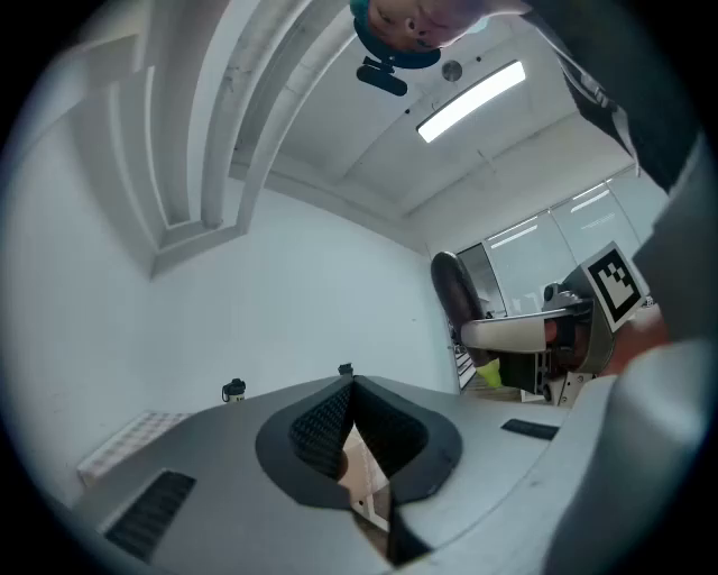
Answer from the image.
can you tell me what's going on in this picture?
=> it's a fisheye view from a gripper in a white room, with another gripper on the right by a dark eggplant-like object and part of a person wearing a cap at the top.
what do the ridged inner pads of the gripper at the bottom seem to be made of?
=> they look like they're made of black rubber or a similar soft plastic.
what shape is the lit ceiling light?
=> it's a long, thin rectangle.
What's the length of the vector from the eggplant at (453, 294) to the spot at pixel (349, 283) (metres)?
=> The distance separating the eggplant at (453, 294) and the spot at pixel (349, 283) is roughly 1.41 m.
